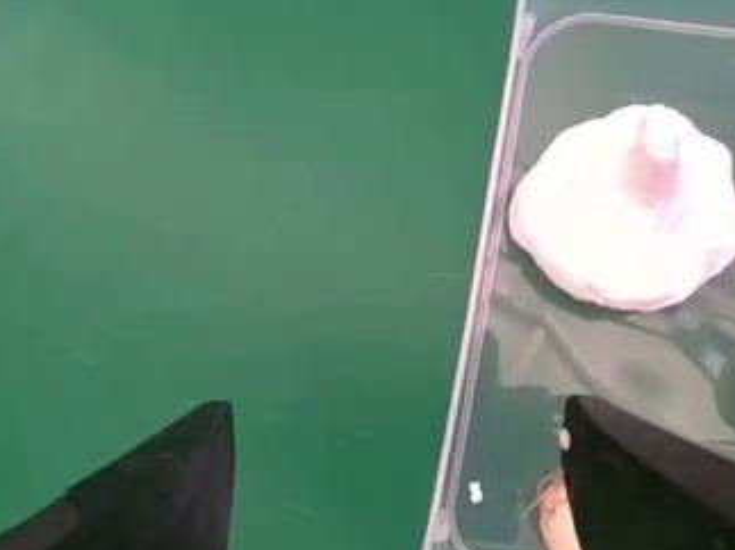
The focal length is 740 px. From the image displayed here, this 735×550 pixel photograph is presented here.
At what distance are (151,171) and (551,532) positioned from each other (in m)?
0.16

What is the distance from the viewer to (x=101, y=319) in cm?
22.7

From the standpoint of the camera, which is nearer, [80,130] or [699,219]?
[699,219]

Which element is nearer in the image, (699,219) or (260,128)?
(699,219)

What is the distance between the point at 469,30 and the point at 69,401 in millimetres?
170

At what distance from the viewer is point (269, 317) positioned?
0.23 metres

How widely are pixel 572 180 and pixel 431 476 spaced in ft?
0.30

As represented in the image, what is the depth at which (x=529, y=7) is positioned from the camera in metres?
0.23

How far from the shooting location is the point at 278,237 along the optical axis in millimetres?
228

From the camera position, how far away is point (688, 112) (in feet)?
0.75

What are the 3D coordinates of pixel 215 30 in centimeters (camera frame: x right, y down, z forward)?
(-5.0, -7.9, 23.9)

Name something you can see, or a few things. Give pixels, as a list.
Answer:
- clear basket (501, 317)

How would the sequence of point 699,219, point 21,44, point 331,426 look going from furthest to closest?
point 21,44, point 331,426, point 699,219

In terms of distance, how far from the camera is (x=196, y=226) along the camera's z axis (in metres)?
0.23

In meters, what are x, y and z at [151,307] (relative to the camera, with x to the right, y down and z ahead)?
(-0.068, 0.010, 0.227)

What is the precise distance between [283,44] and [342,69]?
0.02m

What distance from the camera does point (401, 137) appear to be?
0.23 m

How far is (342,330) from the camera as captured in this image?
0.22m
